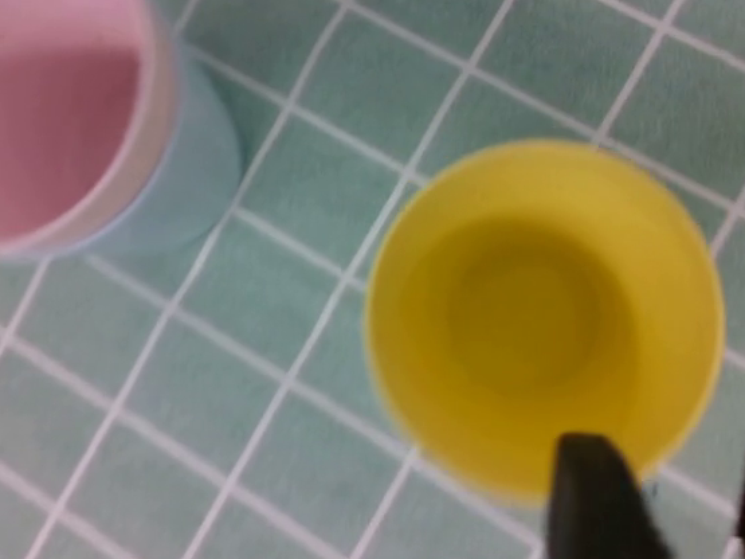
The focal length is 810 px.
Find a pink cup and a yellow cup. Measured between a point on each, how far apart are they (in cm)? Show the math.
Pink cup: at (57, 79), depth: about 25.1 cm
Yellow cup: at (545, 301), depth: about 26.6 cm
Gap across the image: about 16.9 cm
Depth gap = 26.6 - 25.1 = 1.5 cm
Total distance = sqrt(gap across the image^2 + depth gap^2) = sqrt(16.9^2 + 1.5^2) = 17.0 cm
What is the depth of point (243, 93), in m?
0.296
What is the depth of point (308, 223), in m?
0.288
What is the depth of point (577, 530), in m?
0.085
